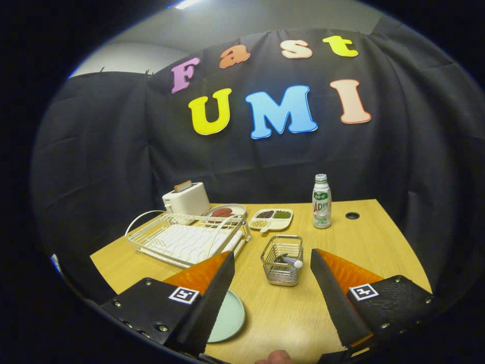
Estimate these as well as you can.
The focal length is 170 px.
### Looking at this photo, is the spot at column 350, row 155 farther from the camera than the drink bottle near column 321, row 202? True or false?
True

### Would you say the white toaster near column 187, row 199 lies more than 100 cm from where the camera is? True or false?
False

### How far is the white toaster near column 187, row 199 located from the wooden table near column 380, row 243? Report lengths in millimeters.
My estimate is 754 mm.

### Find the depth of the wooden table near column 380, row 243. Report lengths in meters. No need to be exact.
The wooden table near column 380, row 243 sits about 0.31 m away.

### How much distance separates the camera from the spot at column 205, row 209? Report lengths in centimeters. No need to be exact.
Roughly 83 cm.

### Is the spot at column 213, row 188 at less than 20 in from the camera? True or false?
False

